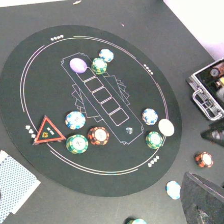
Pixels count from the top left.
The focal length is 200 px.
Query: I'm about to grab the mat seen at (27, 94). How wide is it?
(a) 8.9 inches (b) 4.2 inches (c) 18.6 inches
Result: (c) 18.6 inches
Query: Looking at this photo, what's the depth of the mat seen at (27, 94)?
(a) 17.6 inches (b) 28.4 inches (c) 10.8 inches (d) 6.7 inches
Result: (a) 17.6 inches
